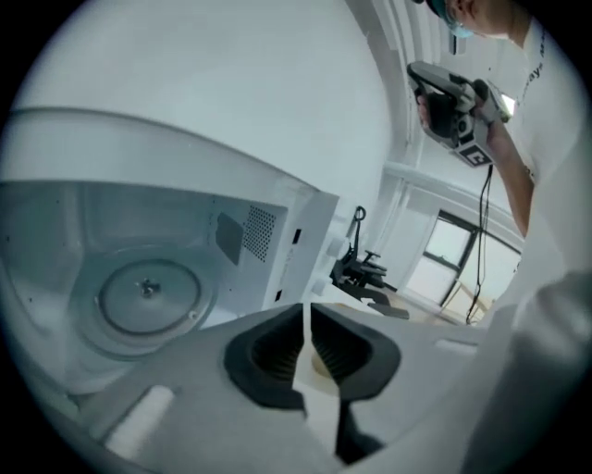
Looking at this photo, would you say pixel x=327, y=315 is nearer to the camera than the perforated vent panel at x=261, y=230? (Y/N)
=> Y
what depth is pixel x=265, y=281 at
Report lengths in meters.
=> ~0.203 m
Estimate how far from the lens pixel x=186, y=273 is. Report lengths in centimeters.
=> ~23.5 cm
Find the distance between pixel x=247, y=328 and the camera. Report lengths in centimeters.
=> ~6.7 cm
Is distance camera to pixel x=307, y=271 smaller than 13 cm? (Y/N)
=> N
